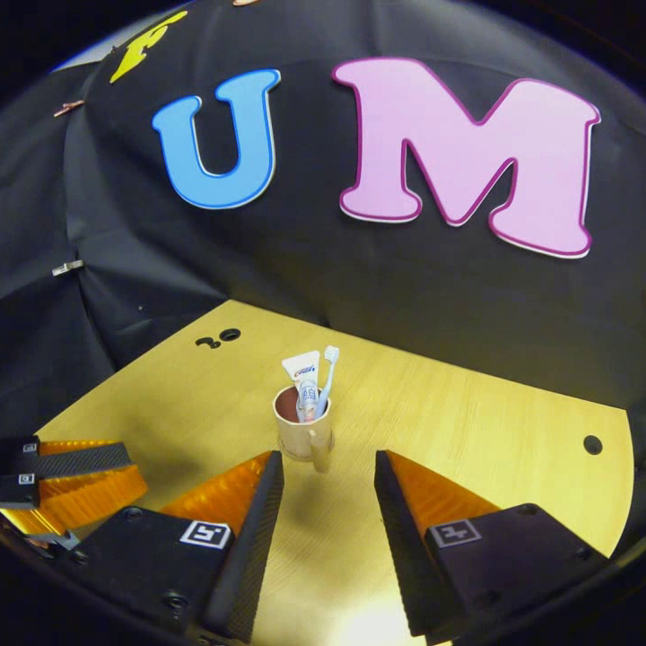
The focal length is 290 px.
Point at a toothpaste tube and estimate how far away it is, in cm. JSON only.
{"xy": [299, 364], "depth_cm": 36.3}
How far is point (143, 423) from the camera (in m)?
0.436
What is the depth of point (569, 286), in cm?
30.6
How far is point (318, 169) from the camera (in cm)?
36.8
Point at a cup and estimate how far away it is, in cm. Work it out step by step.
Pixel: (307, 438)
Edges: (277, 430), (330, 427)
Apparent size = √((330 - 277)² + (430 - 427)²) = 53 px
Real size ≈ 7.2 cm
Distance from the camera = focal length · real size / apparent size = 290 · 7.2 / 53 = 39.4 cm
